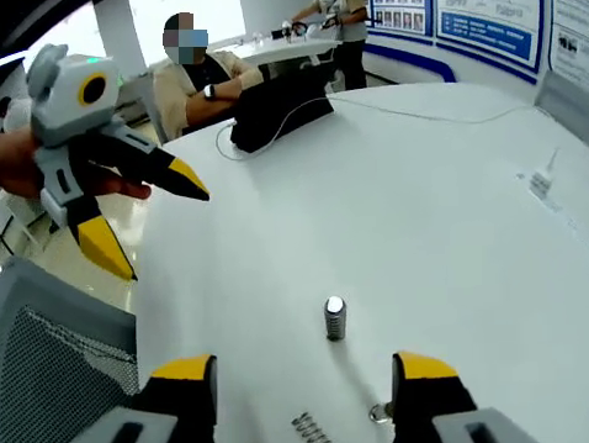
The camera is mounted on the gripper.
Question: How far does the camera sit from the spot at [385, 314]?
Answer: Approx. 208 millimeters.

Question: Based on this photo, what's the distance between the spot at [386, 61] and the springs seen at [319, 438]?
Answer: Approx. 3646 millimeters.

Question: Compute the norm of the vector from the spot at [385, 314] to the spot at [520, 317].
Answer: Approx. 147 millimeters.

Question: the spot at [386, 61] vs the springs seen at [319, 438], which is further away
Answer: The spot at [386, 61].

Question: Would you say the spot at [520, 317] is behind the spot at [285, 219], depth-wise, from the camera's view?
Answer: No.

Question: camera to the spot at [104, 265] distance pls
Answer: Approx. 131 millimeters.

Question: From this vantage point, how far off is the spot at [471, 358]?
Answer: Approx. 159 millimeters.

